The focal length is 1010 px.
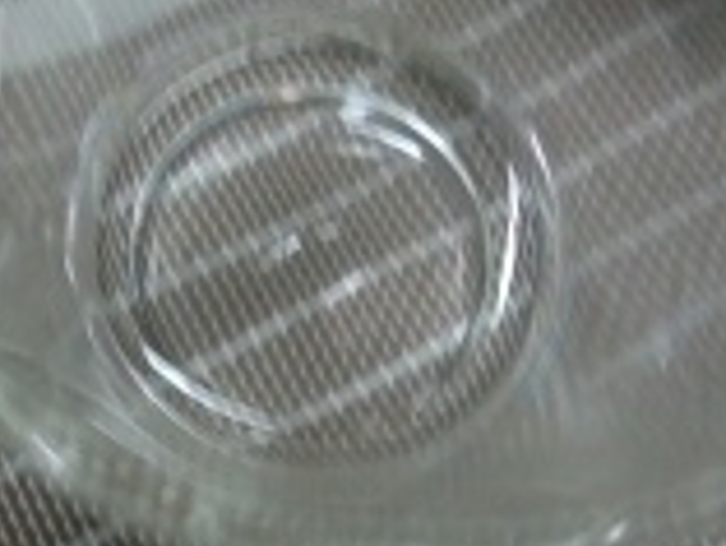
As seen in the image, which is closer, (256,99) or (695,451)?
(695,451)

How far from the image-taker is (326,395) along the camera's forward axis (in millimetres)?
134

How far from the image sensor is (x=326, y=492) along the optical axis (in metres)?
0.13

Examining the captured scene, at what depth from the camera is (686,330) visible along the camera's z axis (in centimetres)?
12.7

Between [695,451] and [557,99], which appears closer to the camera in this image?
[695,451]

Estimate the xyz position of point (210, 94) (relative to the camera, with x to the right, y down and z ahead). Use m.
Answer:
(-0.022, -0.026, 0.142)

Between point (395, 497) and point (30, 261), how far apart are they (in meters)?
0.06

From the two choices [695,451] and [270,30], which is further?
[270,30]

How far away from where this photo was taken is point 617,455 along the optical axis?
126mm

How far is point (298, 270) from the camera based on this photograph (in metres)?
0.14

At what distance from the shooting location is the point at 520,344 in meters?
0.14

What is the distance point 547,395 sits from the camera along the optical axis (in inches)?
5.41

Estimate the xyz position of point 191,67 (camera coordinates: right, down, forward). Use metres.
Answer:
(-0.025, -0.030, 0.142)

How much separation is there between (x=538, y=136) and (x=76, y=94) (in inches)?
2.55

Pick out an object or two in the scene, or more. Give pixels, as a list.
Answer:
- clear glass [321, 182]

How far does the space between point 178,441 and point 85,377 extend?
0.61 inches

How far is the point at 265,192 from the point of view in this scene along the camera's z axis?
13.9 cm

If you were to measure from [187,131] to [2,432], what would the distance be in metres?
0.05
